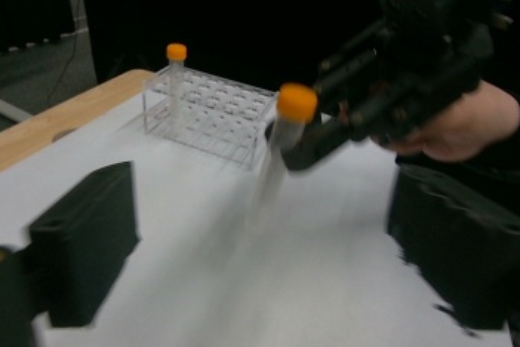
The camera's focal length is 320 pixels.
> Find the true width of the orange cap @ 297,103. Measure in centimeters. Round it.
2 centimeters
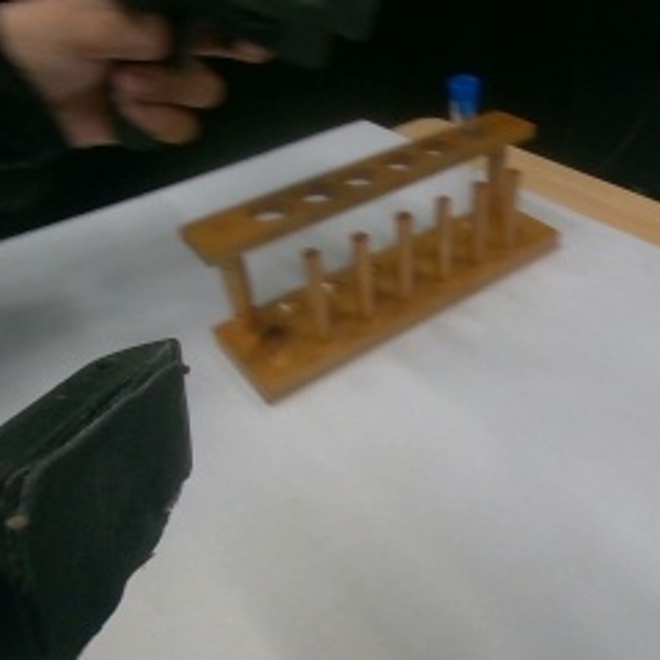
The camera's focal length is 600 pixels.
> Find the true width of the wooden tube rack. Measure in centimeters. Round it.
10 centimeters
